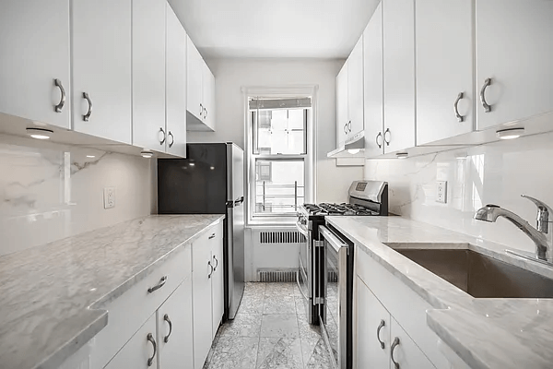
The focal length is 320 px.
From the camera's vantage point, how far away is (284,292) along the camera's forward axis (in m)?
3.25

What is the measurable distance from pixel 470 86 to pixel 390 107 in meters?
0.79

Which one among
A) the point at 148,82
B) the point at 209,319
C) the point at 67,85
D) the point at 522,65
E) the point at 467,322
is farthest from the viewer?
the point at 209,319

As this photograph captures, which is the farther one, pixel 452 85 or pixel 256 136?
pixel 256 136

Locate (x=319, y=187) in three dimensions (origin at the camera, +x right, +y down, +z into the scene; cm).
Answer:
(48, 4, 356)

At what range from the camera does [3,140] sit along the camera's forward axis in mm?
1173

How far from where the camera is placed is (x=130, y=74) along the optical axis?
1480 millimetres

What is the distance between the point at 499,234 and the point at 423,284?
75cm

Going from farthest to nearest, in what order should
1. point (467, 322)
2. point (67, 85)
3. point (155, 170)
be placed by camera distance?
point (155, 170), point (67, 85), point (467, 322)

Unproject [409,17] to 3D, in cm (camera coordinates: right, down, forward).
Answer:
(66, -82, 157)

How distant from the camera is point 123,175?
211 cm

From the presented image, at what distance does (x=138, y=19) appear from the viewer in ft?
5.11

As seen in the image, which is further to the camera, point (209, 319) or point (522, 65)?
point (209, 319)

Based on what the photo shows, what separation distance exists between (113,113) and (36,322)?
93 cm

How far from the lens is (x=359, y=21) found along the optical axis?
8.95 feet

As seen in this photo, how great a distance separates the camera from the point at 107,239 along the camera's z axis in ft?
4.93

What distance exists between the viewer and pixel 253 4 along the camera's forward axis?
2.41 metres

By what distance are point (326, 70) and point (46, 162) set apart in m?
2.93

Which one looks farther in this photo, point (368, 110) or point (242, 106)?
point (242, 106)

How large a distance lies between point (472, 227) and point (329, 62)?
101 inches

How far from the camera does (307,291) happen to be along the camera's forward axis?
2.71 meters

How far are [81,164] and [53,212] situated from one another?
321mm

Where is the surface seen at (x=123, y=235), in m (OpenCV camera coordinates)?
(-0.77, 0.26, 1.60)
